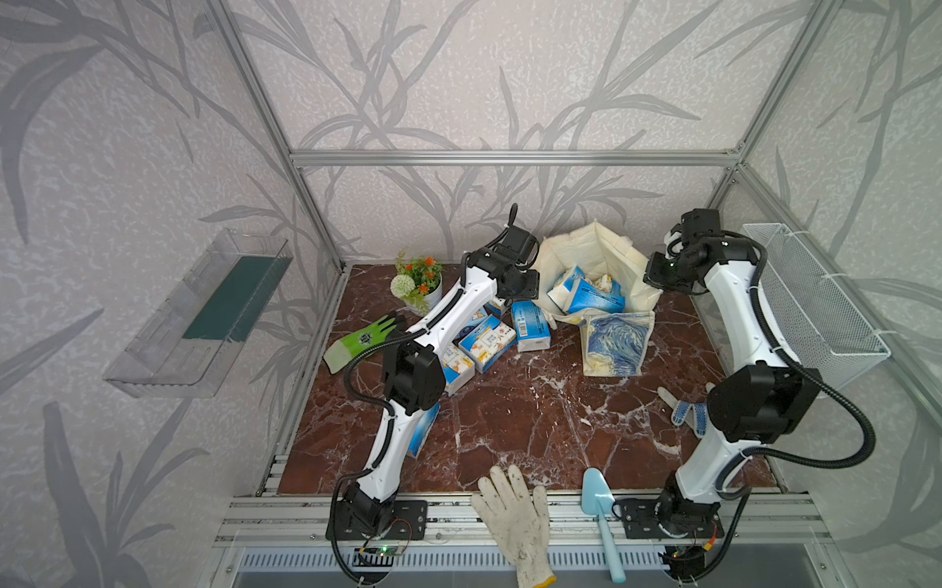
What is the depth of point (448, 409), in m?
0.906
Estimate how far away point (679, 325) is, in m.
1.075
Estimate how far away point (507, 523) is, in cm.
74.2
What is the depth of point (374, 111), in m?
0.890
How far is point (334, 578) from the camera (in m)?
0.702
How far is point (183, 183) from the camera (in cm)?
66.2
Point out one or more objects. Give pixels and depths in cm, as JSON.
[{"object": "blue white upright tissue pack", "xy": [531, 324], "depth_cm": 97.4}, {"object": "teal plastic trowel", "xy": [597, 500], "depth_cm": 77.4}, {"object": "white cotton glove", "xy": [522, 530], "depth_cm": 72.2}]
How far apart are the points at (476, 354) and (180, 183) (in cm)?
68.9
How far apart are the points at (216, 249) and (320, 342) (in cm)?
40.7
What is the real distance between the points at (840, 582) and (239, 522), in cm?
121.0
